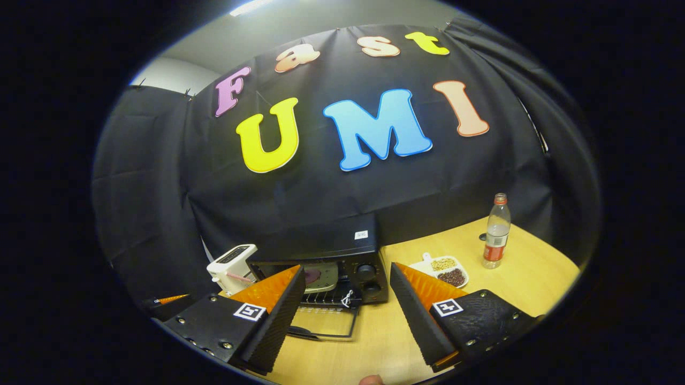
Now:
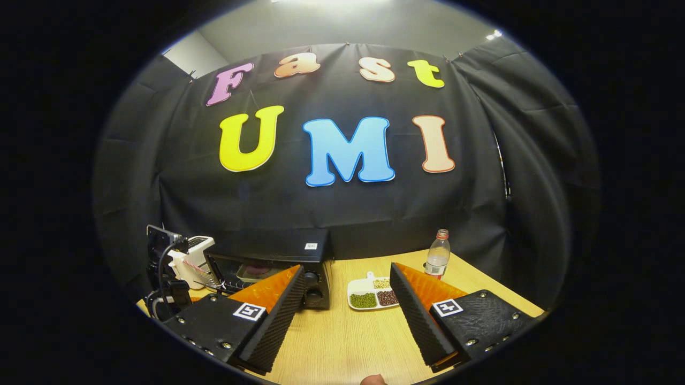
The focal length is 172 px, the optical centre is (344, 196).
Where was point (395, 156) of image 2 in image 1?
[427, 124]
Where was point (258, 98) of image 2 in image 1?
[267, 96]
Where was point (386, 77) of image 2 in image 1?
[391, 51]
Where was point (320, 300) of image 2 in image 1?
[378, 294]
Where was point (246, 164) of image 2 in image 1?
[274, 163]
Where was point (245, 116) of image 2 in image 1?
[259, 116]
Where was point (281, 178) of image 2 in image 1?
[314, 169]
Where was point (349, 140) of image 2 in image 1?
[375, 116]
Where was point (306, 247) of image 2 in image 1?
[356, 237]
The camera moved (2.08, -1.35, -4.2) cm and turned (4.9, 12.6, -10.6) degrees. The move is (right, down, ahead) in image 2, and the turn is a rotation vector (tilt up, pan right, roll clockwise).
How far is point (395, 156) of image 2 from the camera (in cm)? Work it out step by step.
Match in image 1: (427, 124)
Lens distortion: too large to triangulate
Depth by eye ≈ 64.8 cm
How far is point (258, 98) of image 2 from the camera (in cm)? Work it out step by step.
Match in image 1: (267, 96)
Lens distortion: too large to triangulate
Depth by eye ≈ 61.0 cm
